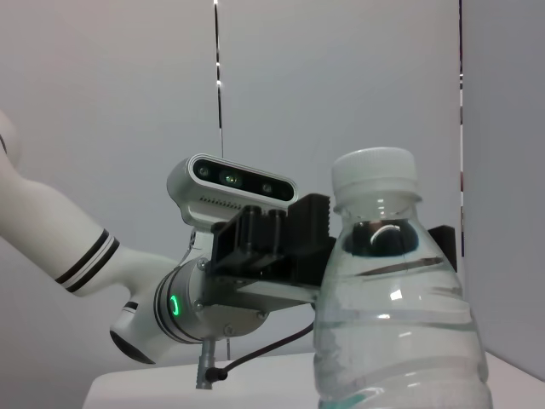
Query: I'm checking: the point at [232, 133] further than 47cm from the camera?
a: Yes
b: No
Result: a
Query: What's the distance from my viewpoint to the point at [379, 18]?
a: 83.0cm
b: 165.5cm
Result: a
Query: depth from camera for the point at [291, 21]
a: 81.0cm
b: 51.8cm
c: 126.8cm
Result: a
Query: From where this photo was taken, how far away is the point at [44, 389]?
a: 79.8cm
b: 45.8cm
Result: a
